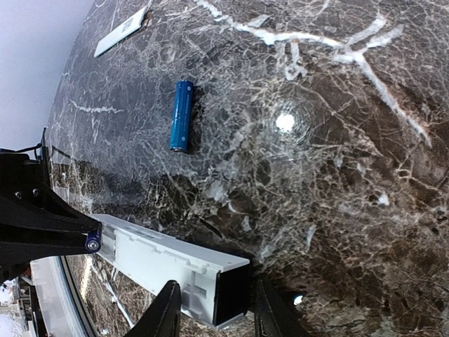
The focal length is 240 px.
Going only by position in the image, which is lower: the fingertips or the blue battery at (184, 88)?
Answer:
the fingertips
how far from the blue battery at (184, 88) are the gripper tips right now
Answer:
4 in
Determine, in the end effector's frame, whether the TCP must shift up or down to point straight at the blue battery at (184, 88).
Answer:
up
